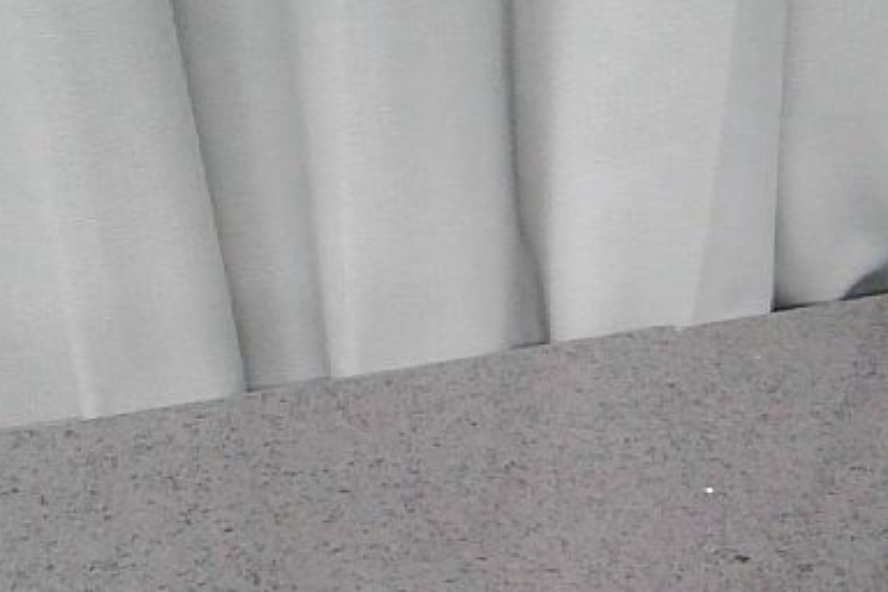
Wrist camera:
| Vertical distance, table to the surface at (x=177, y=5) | 17.3 centimeters. |
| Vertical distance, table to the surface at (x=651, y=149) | 10.2 centimeters. |
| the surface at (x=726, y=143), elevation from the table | 10.4 centimeters. |
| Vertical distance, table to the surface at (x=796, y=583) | 0.0 centimeters. |
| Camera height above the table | 32.2 centimeters. |
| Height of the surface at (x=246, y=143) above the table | 11.2 centimeters. |
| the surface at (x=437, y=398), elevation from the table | 0.0 centimeters. |
